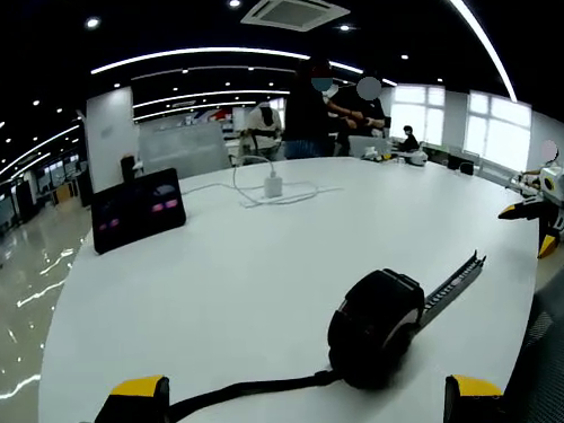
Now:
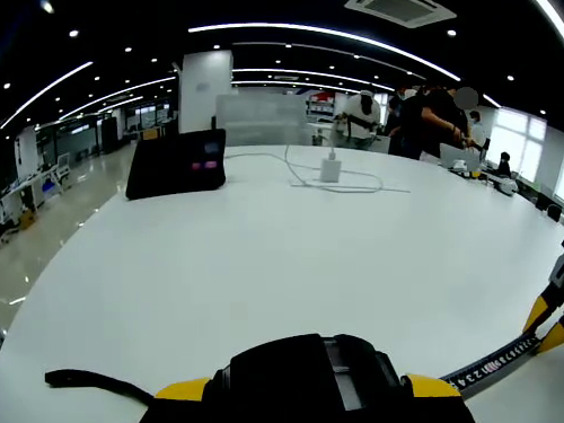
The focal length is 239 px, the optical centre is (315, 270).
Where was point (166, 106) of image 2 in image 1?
[73, 158]
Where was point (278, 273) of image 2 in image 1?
[287, 273]
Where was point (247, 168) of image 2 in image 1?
[199, 201]
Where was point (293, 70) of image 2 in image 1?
[191, 94]
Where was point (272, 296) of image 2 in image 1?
[295, 288]
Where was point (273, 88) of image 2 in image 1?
[173, 117]
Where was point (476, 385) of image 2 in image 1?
[449, 295]
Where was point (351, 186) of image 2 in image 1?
[294, 196]
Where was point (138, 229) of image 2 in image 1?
[133, 277]
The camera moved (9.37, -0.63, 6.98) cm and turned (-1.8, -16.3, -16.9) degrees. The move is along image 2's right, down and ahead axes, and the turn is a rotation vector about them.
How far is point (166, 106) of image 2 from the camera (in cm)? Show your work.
In image 1: (73, 158)
Lens distortion: too large to triangulate
Depth by eye ≈ 347.6 cm
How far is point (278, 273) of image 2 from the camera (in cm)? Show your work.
In image 1: (287, 273)
Lens distortion: small
Without the rotation = (287, 273) rotated by (1.8, 16.3, 16.9) degrees = (356, 267)
Parallax in x = 356 - 278 = 78 px
Pixels from centre = 356 - 315 = 41 px
Depth = (focal length × move right - pixels from centre × move ahead) / parallax = (239 × 9.37 - 41 × 6.98) / 78 = (2239.43 - 286.18) / 78 = 1953.25 / 78 = 25.0 cm
